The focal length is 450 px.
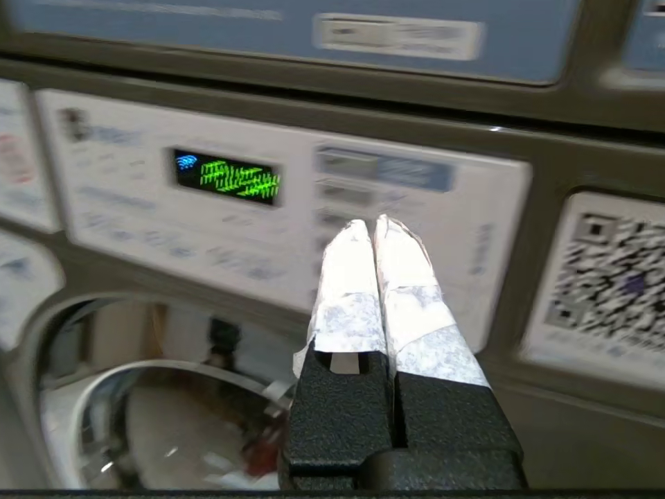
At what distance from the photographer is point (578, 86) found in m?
0.181

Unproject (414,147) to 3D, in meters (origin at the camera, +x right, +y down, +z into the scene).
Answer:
(0.038, -0.048, 0.210)

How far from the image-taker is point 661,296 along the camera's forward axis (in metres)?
0.194

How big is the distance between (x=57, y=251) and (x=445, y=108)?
0.318 m

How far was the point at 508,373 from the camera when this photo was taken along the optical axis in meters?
0.239

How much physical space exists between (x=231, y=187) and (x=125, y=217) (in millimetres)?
96

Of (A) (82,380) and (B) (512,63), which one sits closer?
(B) (512,63)

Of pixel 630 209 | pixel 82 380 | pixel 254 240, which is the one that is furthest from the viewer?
pixel 82 380

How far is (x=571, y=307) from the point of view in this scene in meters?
0.211

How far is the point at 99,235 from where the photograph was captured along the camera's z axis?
0.327 m

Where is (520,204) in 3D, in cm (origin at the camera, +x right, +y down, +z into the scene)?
(8.6, -2.0, 20.3)

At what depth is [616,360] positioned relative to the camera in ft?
0.696

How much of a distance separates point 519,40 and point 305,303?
0.178m

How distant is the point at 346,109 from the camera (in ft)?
0.719

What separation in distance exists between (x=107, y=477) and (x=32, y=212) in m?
0.374

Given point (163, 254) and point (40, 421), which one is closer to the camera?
point (163, 254)

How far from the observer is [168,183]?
281 millimetres

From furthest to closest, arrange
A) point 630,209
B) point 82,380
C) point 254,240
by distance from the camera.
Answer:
point 82,380 → point 254,240 → point 630,209

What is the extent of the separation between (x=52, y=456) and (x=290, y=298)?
0.479 metres

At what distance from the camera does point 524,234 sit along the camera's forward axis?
0.681ft

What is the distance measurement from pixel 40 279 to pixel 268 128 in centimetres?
27.8

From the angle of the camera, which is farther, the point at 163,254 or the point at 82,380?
the point at 82,380

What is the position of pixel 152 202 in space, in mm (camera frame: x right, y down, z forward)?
(-118, -31, 293)
